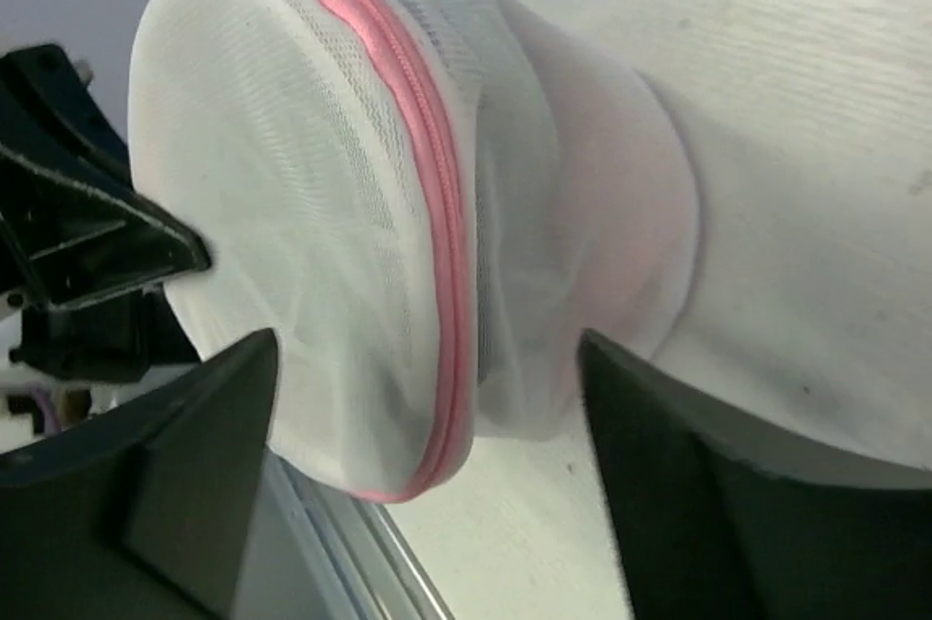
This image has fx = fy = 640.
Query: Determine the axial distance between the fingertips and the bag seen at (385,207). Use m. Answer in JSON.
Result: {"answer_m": 0.009}
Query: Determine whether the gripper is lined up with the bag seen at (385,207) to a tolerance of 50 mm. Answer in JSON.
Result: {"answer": true}
